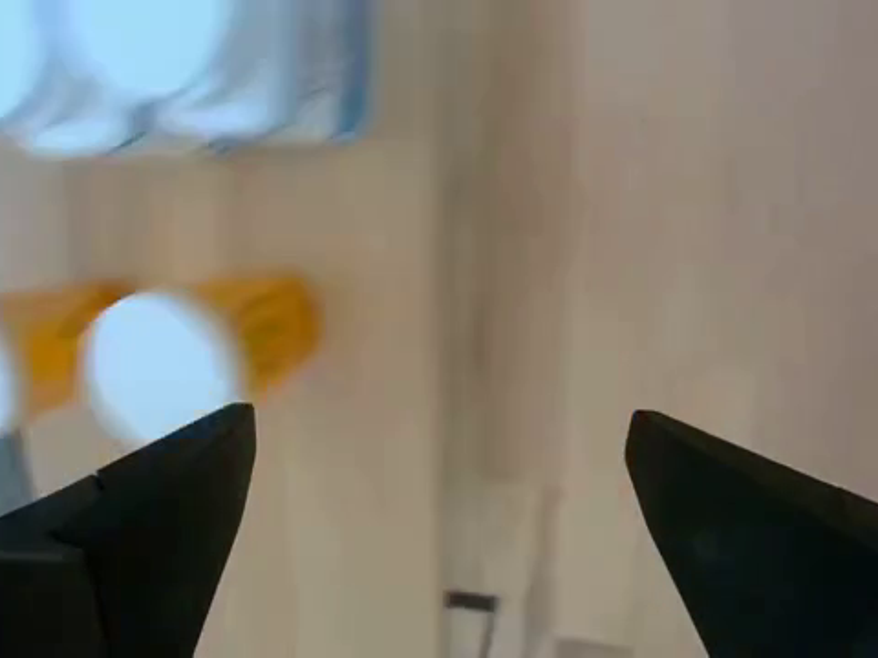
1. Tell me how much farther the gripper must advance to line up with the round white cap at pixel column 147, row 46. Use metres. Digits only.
0.032
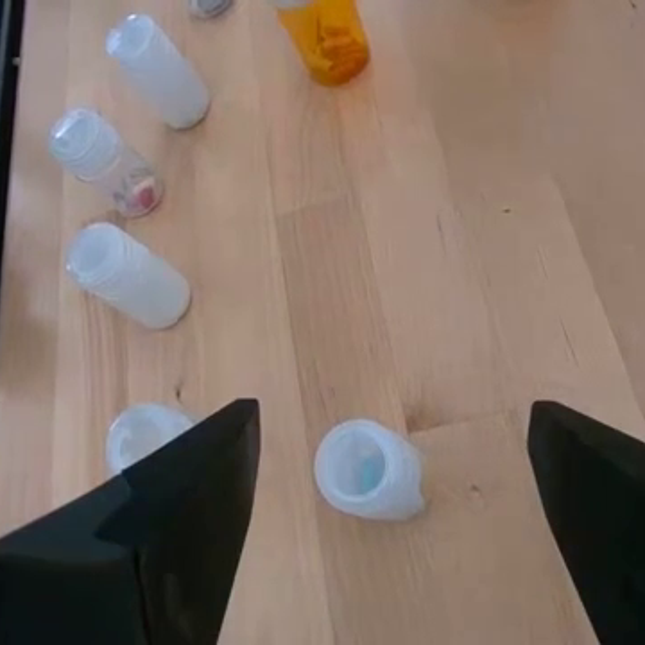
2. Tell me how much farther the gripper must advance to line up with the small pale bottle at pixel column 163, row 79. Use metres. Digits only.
0.259
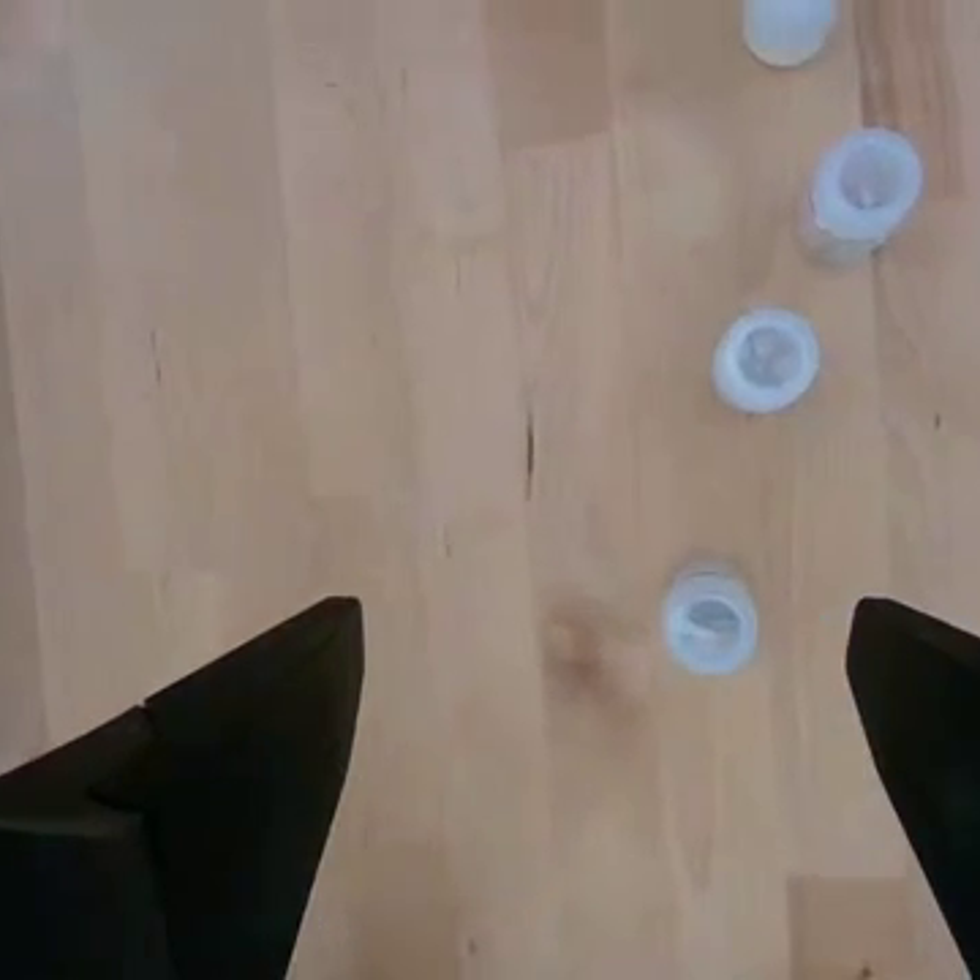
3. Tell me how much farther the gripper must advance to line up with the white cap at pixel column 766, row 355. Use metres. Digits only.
0.188
